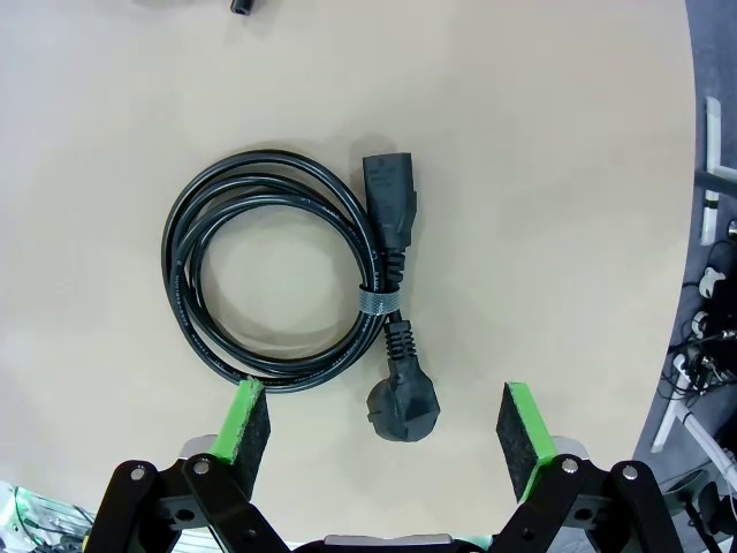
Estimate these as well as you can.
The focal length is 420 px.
Distance of the round plug @ (403, 408) from the lens?
20.4 cm.

whats closer to the camera the surface at (29, 161) or the surface at (514, 502)
The surface at (29, 161) sits closer.

Does the gap between the lens and the surface at (447, 263) exceed 10 cm? Return a boolean.
true

camera to the surface at (589, 221) distance pls
About 20.9 cm from the camera.

